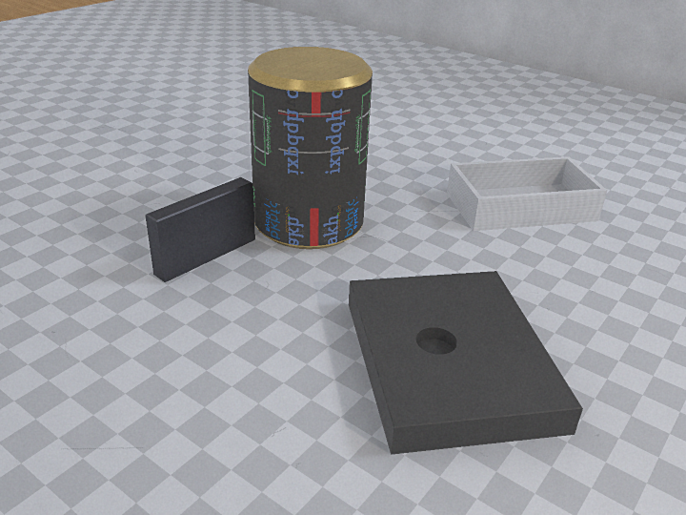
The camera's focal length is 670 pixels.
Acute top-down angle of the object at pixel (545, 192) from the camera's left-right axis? Roughly 12°.
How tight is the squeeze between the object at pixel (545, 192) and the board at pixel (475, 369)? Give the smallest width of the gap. Roughly 73 millimeters.
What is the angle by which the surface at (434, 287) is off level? Roughly 0°.
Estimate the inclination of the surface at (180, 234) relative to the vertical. Roughly 0°.
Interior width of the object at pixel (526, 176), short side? Roughly 49 millimeters.
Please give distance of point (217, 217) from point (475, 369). Roughly 180 millimeters.
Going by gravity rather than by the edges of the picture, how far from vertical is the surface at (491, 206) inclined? Roughly 0°.
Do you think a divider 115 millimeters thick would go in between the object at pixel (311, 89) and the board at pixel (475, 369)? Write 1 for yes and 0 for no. 0
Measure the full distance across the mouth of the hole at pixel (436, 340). Roughly 20 millimeters.
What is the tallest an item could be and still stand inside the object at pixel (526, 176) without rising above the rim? Roughly 21 millimeters.
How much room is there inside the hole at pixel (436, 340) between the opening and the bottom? Roughly 8 millimeters.
